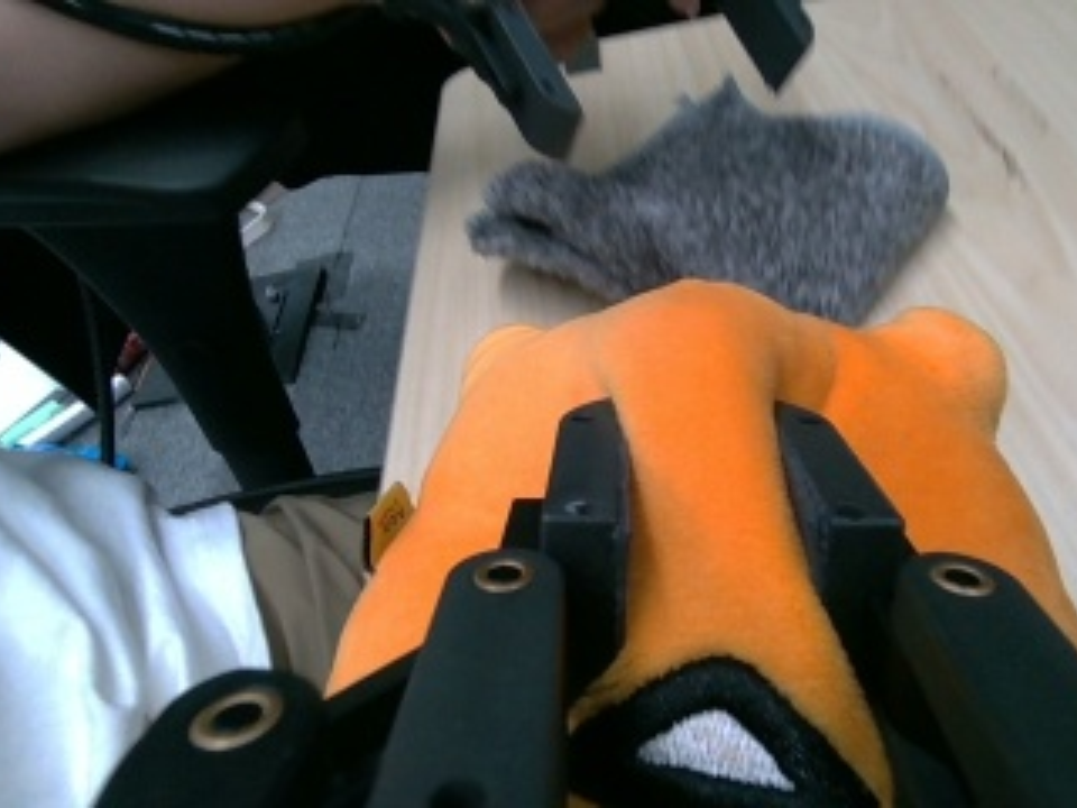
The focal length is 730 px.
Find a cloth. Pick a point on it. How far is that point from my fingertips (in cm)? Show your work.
Where the fingertips would meet: at (673, 446), depth ≈ 11.2 cm
Cloth: at (782, 203), depth ≈ 28.0 cm
Forward = object depth - fingertip depth = 28.0 - 11.2 = 16.8 cm
Right of the fingertips ≈ 5.5 cm
Down from the fingertips ≈ -8.3 cm
Straight-line distance = √(forward² + right² + down²) = √(16.8² + 5.5² + (-8.3)²) = 19.5 cm
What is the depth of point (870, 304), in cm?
26.6
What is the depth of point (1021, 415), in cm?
23.2
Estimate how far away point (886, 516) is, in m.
0.074
